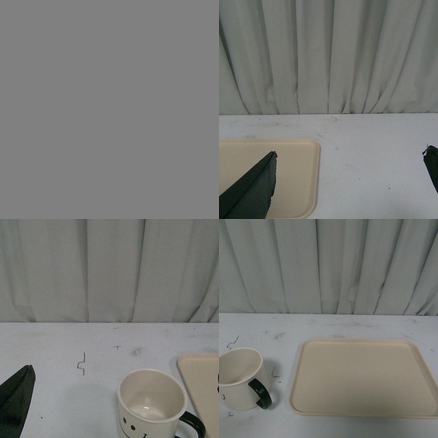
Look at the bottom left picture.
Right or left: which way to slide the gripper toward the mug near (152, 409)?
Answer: Right
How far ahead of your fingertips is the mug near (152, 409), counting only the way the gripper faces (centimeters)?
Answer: 18.0 cm
